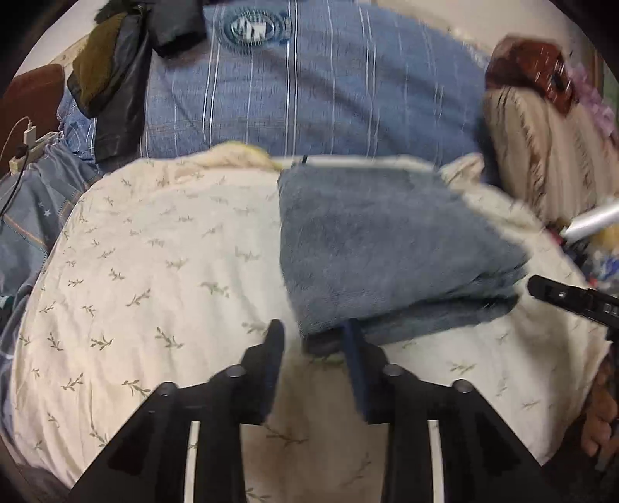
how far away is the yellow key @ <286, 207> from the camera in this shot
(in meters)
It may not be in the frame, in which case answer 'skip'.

skip

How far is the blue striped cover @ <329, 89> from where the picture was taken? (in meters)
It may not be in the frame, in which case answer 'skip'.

0.347

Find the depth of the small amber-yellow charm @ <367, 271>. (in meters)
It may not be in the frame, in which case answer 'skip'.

skip

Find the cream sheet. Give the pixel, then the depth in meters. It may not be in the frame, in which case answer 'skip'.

<155, 271>, 0.193 m

